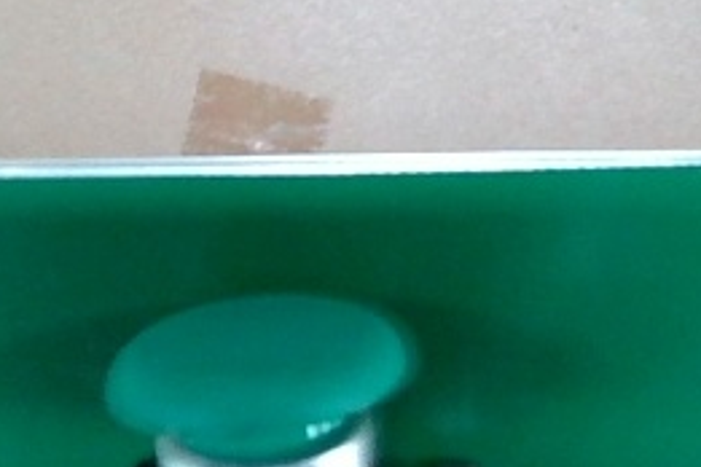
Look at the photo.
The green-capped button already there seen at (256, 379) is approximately 0.04 m in width.
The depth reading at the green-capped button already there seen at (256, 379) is 0.13 m.
